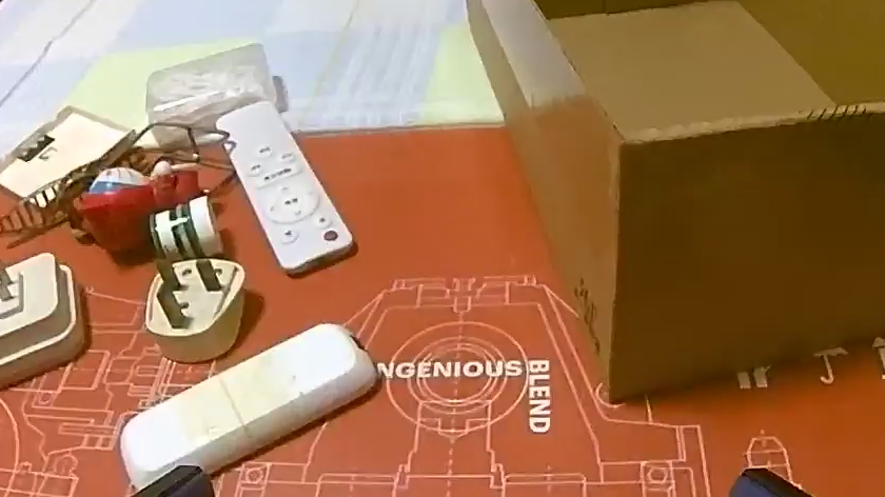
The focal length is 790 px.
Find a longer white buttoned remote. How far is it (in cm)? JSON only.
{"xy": [307, 235], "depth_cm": 40.0}
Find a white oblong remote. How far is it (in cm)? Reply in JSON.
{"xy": [290, 386], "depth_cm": 32.1}
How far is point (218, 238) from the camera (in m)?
0.40
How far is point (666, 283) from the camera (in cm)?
27.6
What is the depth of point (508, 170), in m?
0.44
